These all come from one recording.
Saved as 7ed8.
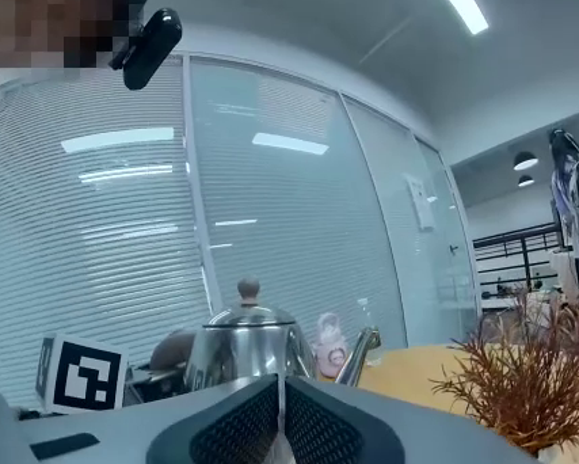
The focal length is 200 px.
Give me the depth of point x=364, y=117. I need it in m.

approximately 1.58 metres

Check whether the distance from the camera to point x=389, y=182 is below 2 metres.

yes

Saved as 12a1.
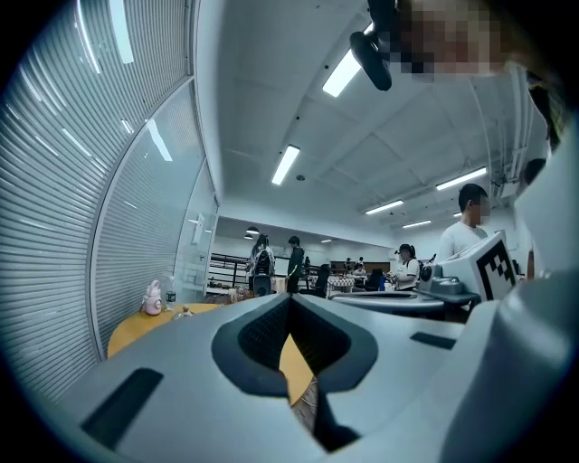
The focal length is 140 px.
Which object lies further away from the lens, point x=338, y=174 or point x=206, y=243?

point x=338, y=174

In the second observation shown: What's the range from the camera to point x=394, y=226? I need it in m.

approximately 5.77 metres

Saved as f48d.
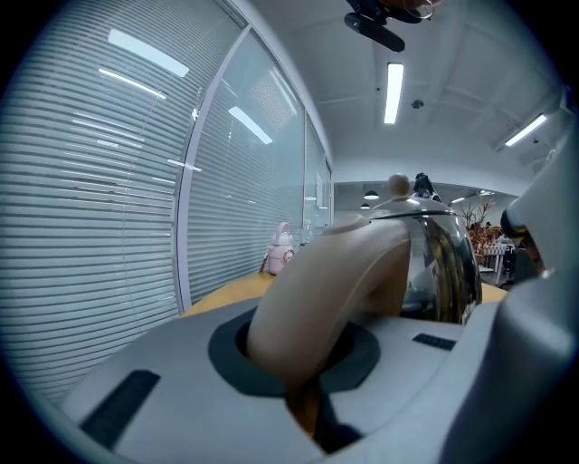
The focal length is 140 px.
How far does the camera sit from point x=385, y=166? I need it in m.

approximately 2.72 metres

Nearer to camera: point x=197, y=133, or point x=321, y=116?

point x=197, y=133

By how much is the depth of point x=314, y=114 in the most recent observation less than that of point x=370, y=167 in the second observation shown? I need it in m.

1.47 metres

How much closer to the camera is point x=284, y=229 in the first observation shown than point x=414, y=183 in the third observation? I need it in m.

1.57 metres

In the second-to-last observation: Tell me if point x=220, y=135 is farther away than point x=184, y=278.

yes

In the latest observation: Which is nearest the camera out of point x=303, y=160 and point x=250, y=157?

point x=250, y=157

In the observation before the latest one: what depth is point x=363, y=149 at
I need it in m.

approximately 2.62 metres

